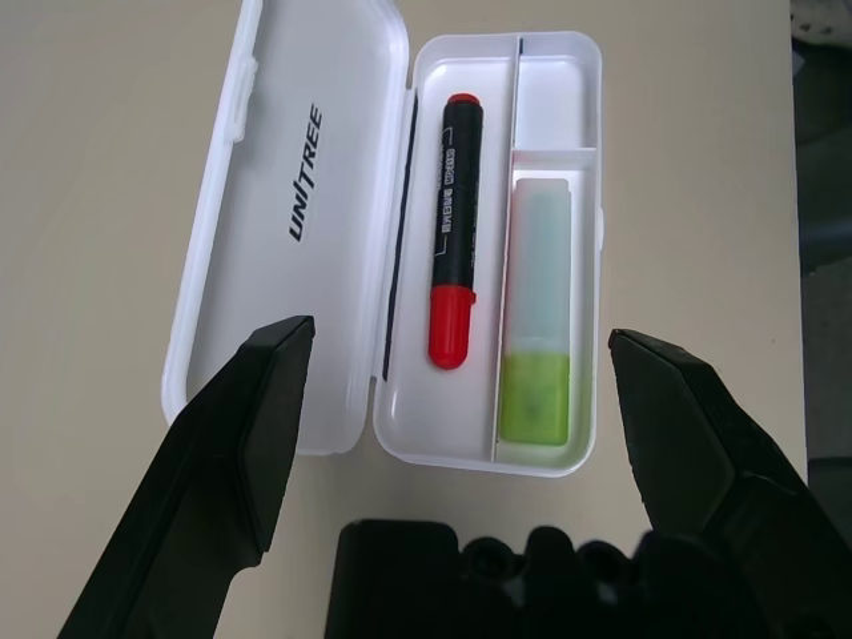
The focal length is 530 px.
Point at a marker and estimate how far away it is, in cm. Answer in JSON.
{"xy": [454, 296], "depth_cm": 21.5}
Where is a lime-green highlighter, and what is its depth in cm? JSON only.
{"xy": [537, 326], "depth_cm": 21.4}
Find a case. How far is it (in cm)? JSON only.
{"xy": [314, 225], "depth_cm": 19.7}
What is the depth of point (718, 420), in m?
0.084
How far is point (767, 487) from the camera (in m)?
0.073
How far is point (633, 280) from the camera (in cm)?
21.9
